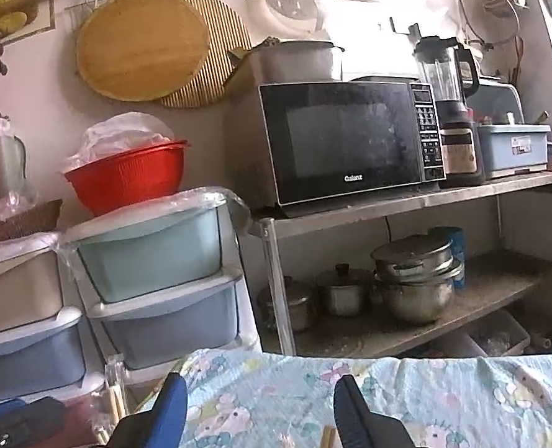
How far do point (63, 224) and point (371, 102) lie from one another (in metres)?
0.84

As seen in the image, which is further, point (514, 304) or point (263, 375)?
point (514, 304)

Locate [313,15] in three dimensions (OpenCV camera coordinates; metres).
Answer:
(0.120, -0.662, 1.067)

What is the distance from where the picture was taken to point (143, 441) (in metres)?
0.08

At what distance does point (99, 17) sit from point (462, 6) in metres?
1.41

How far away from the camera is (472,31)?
1357 mm

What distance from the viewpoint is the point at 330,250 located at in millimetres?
1190

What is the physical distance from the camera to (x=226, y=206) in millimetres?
784

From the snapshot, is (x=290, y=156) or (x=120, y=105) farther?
(x=120, y=105)

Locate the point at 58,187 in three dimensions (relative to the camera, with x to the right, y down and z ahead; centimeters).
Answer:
(-58.9, -12.3, 92.6)

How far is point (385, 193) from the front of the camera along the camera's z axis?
0.85 m

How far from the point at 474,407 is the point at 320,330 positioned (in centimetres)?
63.0

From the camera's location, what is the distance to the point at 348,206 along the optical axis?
80.3 cm

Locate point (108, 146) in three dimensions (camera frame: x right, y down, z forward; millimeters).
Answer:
(-355, -178, 759)

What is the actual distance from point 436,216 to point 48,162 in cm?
129.8

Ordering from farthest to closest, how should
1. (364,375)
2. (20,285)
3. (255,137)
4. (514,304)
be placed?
(514,304) → (255,137) → (20,285) → (364,375)

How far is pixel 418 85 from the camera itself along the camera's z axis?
2.863 ft

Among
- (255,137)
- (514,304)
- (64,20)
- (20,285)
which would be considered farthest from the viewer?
(514,304)

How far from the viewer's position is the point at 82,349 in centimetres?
72.3

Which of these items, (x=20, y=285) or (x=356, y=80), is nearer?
(x=20, y=285)

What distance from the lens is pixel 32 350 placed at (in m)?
0.64

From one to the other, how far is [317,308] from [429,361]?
56.4 cm

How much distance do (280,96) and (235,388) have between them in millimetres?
558
